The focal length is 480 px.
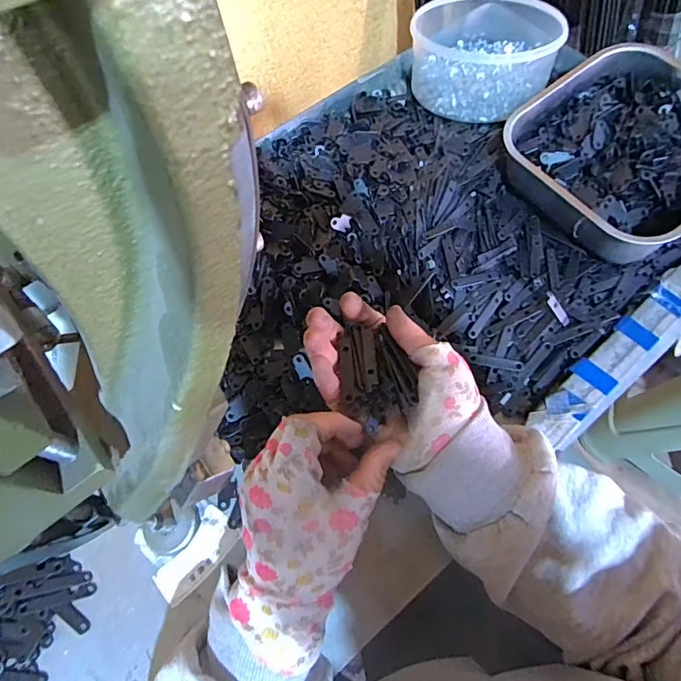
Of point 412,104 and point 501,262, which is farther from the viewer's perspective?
point 412,104

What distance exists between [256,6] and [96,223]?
1.303 meters

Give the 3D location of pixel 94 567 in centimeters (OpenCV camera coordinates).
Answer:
(-18.7, 17.2, 36.3)

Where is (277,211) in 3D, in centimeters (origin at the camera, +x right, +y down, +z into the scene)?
(-5.9, -12.0, 44.3)

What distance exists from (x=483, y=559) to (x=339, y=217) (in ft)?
0.974

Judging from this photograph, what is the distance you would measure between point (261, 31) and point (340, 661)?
4.422 ft

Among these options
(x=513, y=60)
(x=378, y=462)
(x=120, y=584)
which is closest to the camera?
(x=378, y=462)

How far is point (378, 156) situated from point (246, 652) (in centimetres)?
41.5

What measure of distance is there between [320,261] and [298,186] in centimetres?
8.1

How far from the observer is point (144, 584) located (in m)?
0.355

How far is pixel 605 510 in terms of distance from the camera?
32.6 cm

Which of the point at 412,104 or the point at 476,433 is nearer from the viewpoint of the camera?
the point at 476,433

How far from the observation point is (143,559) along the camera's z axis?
14.19 inches

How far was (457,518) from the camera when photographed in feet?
1.020

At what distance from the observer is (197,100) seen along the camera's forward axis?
0.262 ft

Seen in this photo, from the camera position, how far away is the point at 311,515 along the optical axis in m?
0.266

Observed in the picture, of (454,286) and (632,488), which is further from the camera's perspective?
(632,488)

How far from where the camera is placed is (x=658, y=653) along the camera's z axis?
0.293 meters

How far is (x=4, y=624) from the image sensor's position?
1.128 ft

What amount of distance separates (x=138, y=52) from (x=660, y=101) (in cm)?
52.0

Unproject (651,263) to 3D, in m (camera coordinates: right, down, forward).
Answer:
(0.277, -0.069, 0.425)

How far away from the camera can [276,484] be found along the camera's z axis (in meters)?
0.262

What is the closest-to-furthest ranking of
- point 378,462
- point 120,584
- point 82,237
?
point 82,237 < point 378,462 < point 120,584
